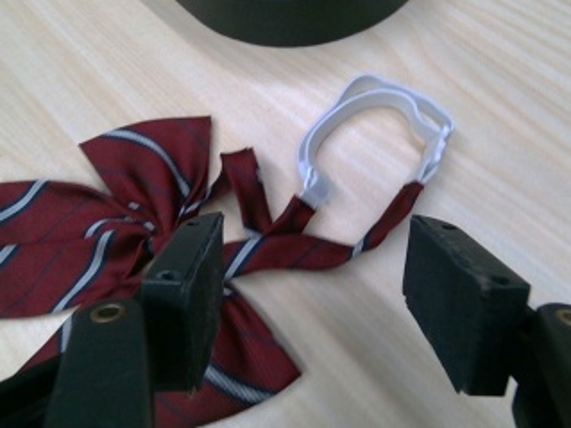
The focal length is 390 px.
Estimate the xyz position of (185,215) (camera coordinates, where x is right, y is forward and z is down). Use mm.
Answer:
(-41, 157, 1)

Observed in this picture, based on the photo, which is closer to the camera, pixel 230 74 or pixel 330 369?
pixel 330 369

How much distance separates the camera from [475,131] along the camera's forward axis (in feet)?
0.564

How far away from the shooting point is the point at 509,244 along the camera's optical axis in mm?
156

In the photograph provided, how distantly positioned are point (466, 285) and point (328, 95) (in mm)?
130

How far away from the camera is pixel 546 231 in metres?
0.156

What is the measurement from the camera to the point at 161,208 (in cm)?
15.7

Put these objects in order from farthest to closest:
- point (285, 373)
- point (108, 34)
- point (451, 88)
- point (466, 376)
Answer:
point (108, 34), point (451, 88), point (285, 373), point (466, 376)

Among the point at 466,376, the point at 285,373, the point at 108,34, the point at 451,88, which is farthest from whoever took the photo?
the point at 108,34

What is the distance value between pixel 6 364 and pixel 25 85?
14.0 centimetres

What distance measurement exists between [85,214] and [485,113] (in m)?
0.183

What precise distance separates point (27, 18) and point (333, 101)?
0.595 ft

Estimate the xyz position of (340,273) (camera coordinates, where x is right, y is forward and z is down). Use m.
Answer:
(0.022, 0.158, 0.024)

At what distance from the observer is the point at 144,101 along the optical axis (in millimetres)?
192

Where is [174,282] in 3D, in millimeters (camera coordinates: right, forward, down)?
(-20, 69, 12)

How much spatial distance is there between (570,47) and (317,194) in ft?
0.458

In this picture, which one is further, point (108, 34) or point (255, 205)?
point (108, 34)

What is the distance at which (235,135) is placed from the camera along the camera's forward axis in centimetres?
18.1

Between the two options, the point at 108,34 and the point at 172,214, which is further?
the point at 108,34

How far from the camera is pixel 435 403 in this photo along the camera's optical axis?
0.462ft

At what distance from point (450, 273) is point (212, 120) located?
13.7 centimetres

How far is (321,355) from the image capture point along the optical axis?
0.149 meters

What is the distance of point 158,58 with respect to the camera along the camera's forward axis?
0.199 m
